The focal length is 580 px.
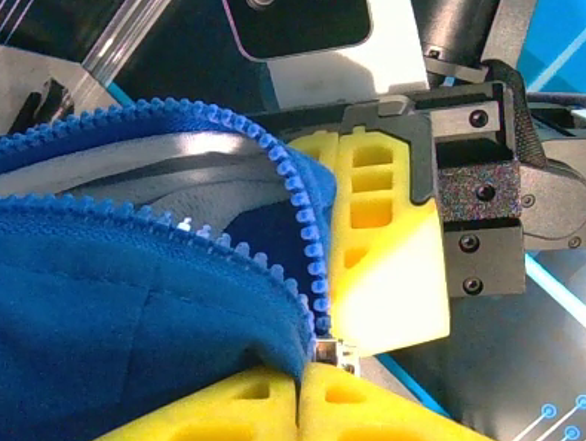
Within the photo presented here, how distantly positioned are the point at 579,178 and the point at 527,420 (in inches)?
24.19

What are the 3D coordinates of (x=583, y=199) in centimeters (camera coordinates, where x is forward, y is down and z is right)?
(25.0, -0.9, 12.6)

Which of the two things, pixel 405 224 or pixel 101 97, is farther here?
pixel 101 97

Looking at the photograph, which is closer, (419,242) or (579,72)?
(419,242)

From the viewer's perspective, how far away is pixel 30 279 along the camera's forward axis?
0.10 metres

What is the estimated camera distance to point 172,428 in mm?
72

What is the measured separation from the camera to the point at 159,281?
0.09m

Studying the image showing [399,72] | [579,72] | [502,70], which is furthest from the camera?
[579,72]

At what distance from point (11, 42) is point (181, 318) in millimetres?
765

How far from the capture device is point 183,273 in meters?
0.09

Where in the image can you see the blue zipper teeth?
(297, 202)

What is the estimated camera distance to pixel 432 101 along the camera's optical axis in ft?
0.60

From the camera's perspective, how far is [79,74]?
0.79 m

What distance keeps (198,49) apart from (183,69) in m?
0.04

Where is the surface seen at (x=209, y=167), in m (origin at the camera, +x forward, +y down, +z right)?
(0.124, -0.012, -0.018)

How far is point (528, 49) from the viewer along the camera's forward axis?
2.339 ft

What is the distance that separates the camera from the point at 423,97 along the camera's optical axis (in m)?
0.18

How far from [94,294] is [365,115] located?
0.326ft
